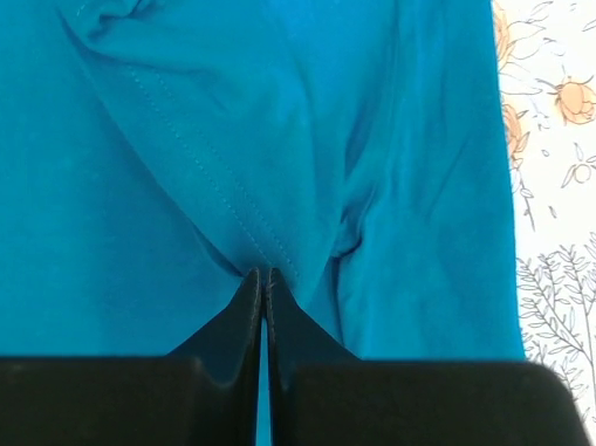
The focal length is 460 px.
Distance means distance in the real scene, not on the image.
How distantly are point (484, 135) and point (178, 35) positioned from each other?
0.121 meters

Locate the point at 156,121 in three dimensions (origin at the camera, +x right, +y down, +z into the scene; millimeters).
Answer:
(-51, -37, 163)

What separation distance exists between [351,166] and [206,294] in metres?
0.076

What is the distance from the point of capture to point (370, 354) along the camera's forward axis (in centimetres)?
18.8

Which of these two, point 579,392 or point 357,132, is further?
point 579,392

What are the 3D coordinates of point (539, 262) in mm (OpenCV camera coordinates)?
(102, 17, 200)

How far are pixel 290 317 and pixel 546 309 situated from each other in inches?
5.83

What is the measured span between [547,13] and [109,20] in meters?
0.174

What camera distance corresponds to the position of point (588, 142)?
0.200 meters

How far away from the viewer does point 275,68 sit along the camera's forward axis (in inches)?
6.58

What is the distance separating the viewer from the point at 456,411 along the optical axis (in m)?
0.032

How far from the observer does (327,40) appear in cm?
17.8

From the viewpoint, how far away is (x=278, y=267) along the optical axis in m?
0.156

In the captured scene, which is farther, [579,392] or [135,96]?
[579,392]

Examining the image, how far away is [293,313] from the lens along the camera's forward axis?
10.4 centimetres

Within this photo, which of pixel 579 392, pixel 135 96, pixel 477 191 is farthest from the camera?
pixel 579 392

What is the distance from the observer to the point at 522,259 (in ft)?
0.654

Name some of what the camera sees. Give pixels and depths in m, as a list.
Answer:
- stitched hem (271, 248): 0.158 m
